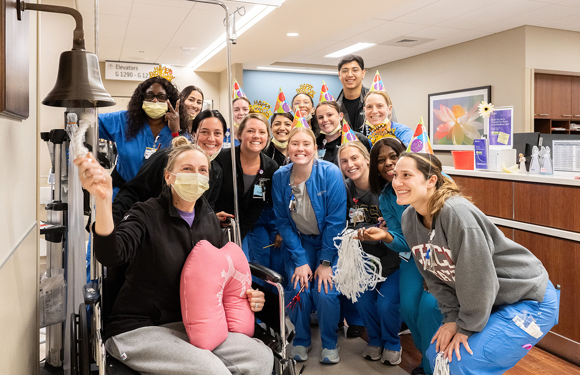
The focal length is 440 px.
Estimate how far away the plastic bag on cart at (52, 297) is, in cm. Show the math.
Edge pixels: (45, 273), (46, 326)
True span ~ 25.5 cm
Span in the image = sqrt((46 - 45)**2 + (326 - 273)**2) = 53 px
Depth = focal length * true span / span in the image = 440 * 25.5 / 53 = 211.7 cm
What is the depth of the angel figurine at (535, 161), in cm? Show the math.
Edge pixels: (536, 145), (534, 174)
True span ~ 21.4 cm
Span in the image = sqrt((536 - 534)**2 + (174 - 145)**2) = 29 px
Depth = focal length * true span / span in the image = 440 * 21.4 / 29 = 324.7 cm
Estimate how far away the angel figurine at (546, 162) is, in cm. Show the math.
Edge pixels: (546, 146), (546, 174)
True span ~ 20.8 cm
Span in the image = 174 - 146 = 28 px
Depth = focal length * true span / span in the image = 440 * 20.8 / 28 = 326.9 cm
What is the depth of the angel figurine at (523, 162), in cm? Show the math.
Edge pixels: (522, 154), (522, 173)
True span ~ 15.1 cm
Span in the image = 173 - 154 = 19 px
Depth = focal length * true span / span in the image = 440 * 15.1 / 19 = 349.7 cm
